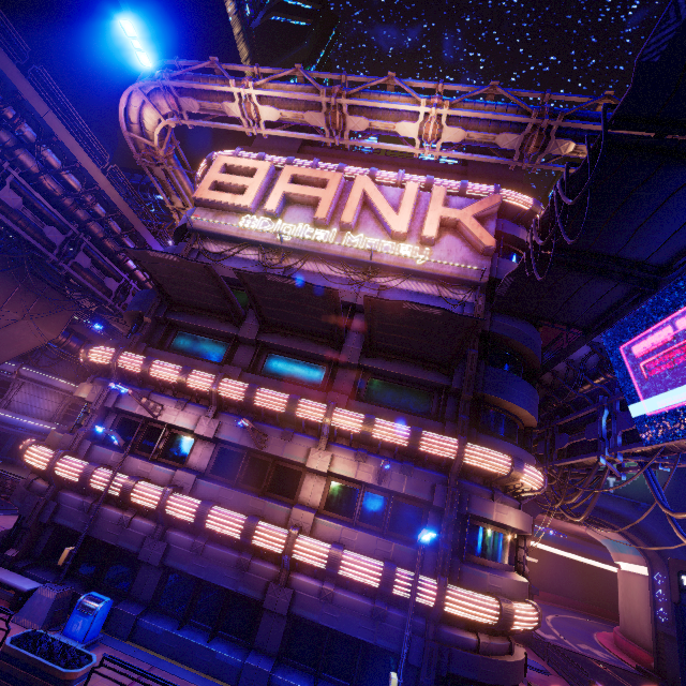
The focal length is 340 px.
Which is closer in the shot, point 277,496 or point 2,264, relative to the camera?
point 277,496

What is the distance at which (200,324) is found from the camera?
16797 millimetres

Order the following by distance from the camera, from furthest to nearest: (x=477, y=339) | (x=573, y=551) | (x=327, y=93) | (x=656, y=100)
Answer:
(x=573, y=551) > (x=327, y=93) > (x=477, y=339) > (x=656, y=100)

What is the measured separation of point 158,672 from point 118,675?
3.81ft

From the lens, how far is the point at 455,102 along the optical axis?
1620 centimetres

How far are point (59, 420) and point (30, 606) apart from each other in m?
33.8

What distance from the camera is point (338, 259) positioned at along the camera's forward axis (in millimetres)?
17125

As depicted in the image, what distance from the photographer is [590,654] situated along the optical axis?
3092 cm

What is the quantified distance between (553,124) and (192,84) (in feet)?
60.4

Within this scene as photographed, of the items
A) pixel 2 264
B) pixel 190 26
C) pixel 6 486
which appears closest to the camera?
pixel 2 264

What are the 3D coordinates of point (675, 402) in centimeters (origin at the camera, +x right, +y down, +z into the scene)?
(1035, 185, 1066)

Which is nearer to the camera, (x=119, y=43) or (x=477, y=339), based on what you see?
(x=477, y=339)

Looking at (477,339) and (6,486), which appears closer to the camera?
(477,339)

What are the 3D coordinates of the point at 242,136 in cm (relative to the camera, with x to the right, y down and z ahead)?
(-2268, -4670, 7762)

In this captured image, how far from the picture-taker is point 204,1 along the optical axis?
5797 cm

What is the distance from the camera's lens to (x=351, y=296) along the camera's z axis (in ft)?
55.5

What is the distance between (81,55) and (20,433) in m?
65.7

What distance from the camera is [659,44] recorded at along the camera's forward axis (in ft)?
21.6

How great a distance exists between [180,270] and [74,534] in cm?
1136

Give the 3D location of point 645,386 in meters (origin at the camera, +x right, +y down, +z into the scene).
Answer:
(10.37, 1.49, 11.75)

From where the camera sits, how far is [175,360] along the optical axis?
1605 centimetres

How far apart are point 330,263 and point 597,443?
49.1 ft

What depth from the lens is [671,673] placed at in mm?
28375
